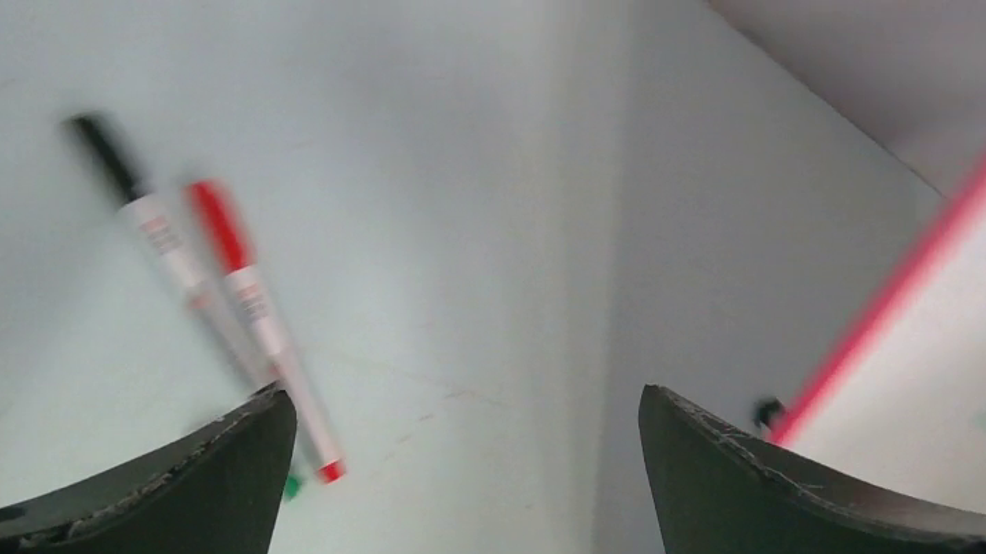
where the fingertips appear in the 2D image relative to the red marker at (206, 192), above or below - below
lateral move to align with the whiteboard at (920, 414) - right 0.195 metres
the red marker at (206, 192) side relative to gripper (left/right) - left
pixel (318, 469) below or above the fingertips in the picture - below
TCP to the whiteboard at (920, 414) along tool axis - 0.054 metres
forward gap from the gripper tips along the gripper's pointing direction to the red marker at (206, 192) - 0.129 metres
